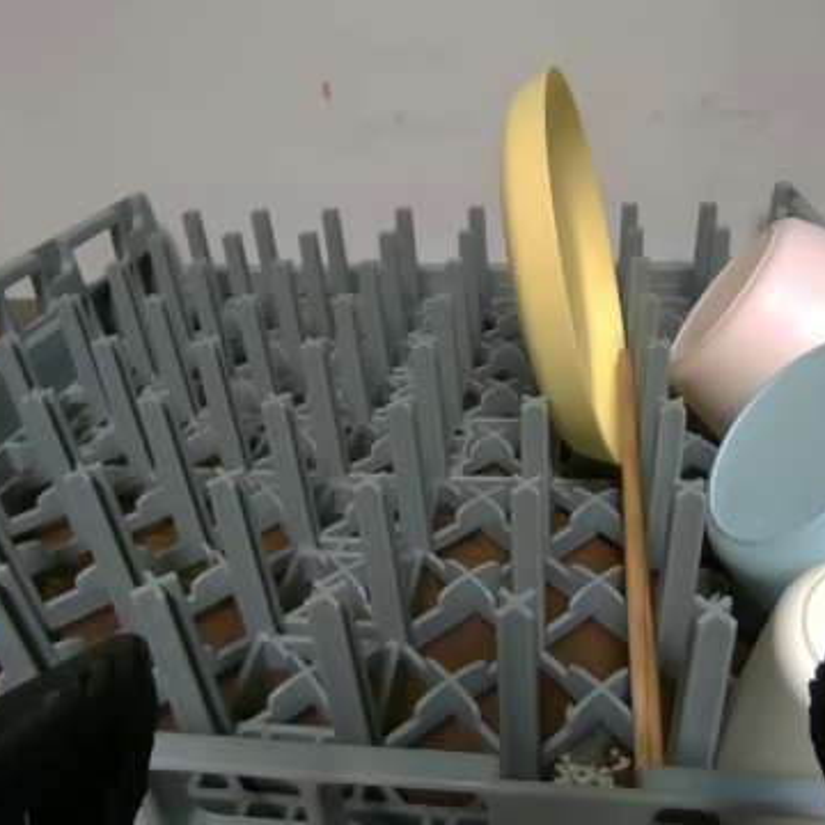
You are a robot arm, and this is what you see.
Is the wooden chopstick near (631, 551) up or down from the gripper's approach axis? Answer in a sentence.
To aim directly at the wooden chopstick near (631, 551), the end effector must shift, in its own frame, down.

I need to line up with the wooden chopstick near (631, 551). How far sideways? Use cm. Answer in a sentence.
Laterally, the wooden chopstick near (631, 551) lies away from the gripper tips by 5.6cm to the right.

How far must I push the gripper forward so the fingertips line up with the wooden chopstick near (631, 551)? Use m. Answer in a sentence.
Depth-wise, along the approach, the wooden chopstick near (631, 551) lies in front of the fingers by 0.165m.

